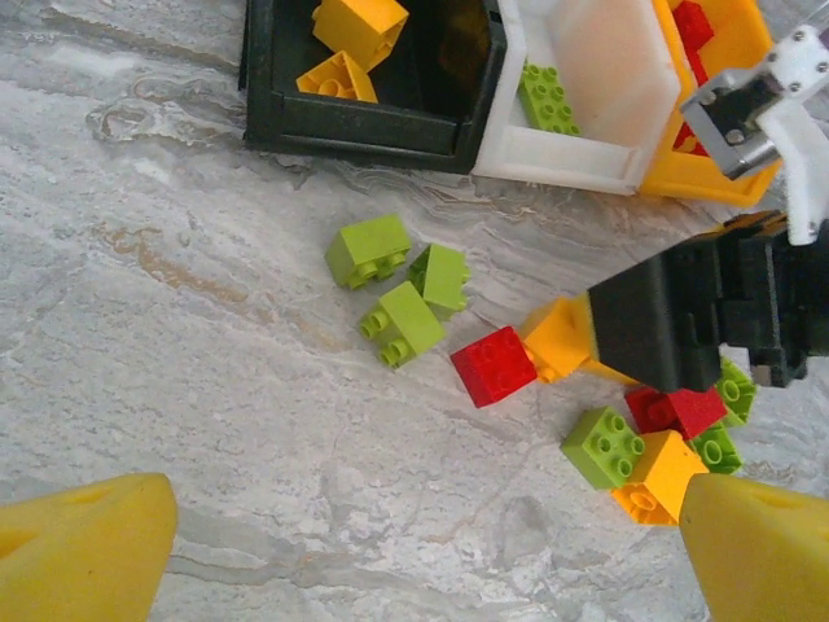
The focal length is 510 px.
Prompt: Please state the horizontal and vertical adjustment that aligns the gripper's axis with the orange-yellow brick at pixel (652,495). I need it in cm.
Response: right: 11.6 centimetres, down: 12.6 centimetres

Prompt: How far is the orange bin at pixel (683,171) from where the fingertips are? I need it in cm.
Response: 32.3 centimetres

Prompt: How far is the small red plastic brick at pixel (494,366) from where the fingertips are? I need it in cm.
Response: 16.9 centimetres

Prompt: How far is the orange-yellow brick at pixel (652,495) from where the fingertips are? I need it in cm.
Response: 21.3 centimetres

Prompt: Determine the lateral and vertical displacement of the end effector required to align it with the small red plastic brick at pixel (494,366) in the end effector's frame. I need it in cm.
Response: right: 3.4 centimetres, down: 6.4 centimetres

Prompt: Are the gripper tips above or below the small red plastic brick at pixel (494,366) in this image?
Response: below

